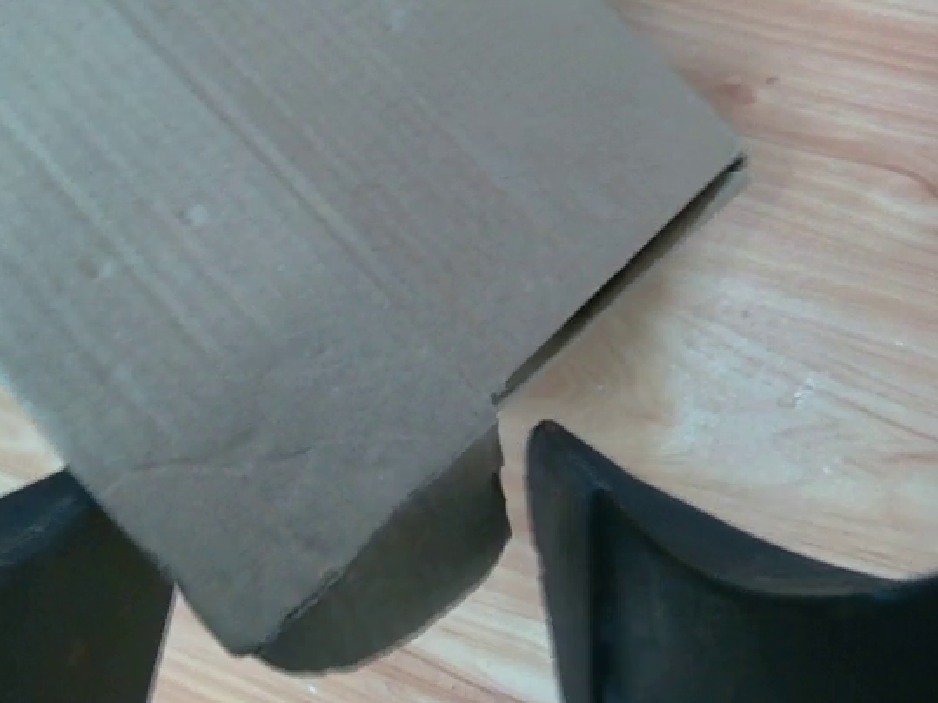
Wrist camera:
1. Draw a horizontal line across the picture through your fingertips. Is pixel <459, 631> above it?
no
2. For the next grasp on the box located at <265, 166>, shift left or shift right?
left
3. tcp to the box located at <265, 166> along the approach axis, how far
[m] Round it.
0.01
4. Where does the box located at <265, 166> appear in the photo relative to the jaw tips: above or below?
above
